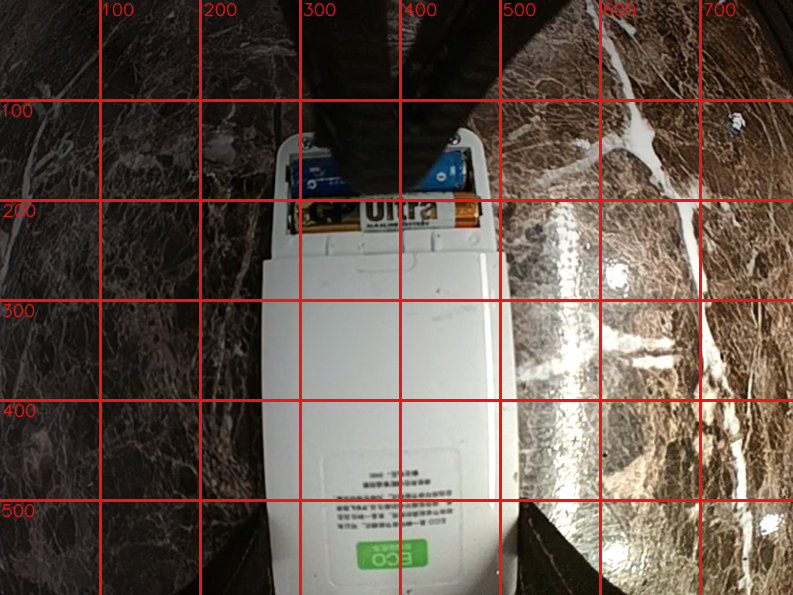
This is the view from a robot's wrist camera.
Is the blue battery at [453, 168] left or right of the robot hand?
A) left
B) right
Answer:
B
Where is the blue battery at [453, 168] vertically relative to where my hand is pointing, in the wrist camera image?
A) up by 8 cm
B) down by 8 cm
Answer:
A
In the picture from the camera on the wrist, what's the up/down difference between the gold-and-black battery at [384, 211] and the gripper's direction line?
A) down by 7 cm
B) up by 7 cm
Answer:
B
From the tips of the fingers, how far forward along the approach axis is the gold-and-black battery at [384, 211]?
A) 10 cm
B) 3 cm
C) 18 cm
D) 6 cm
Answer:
B
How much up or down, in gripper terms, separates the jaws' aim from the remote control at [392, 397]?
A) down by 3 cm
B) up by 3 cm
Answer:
B
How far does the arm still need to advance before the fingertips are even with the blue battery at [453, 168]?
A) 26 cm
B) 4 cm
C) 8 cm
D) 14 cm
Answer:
B
